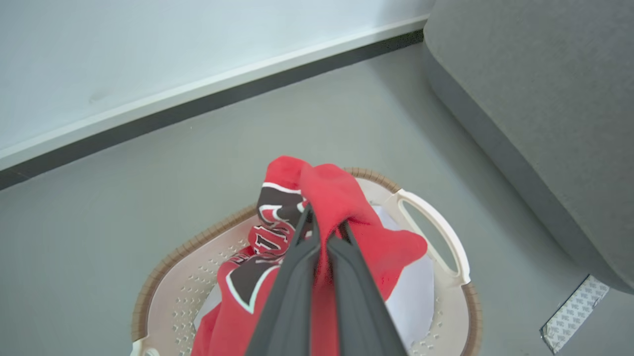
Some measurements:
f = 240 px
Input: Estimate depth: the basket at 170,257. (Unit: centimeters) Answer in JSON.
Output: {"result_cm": 22.0}
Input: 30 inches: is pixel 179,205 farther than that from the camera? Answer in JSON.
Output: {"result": false}
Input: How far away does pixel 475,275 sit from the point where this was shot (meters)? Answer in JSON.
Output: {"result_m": 0.392}
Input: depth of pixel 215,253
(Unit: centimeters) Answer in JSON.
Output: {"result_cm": 25.5}
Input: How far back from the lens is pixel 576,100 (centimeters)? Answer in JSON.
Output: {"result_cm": 27.3}
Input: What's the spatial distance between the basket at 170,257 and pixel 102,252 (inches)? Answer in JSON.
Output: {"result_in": 9.2}
